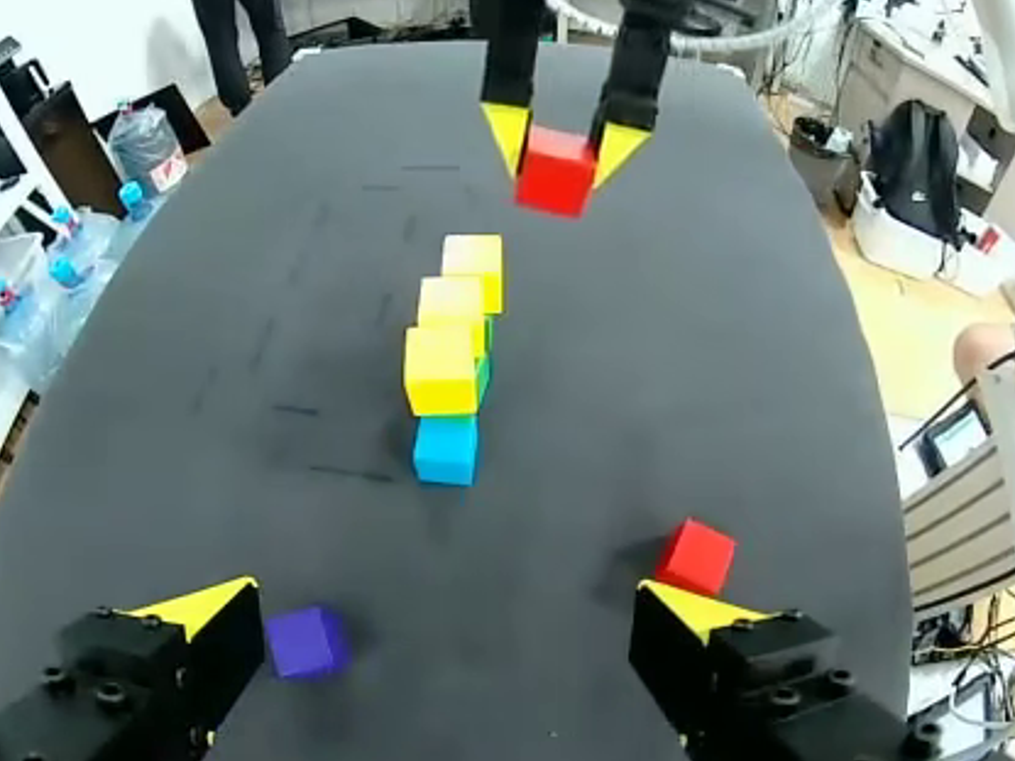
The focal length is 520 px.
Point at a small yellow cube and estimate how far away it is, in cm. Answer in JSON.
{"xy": [451, 297], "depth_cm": 24.3}
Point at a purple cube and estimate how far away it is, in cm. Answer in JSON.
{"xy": [304, 634], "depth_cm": 22.4}
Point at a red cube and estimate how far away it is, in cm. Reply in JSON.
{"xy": [695, 566], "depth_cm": 22.2}
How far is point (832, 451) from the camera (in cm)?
27.0
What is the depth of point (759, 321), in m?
0.327
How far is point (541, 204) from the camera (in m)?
0.214
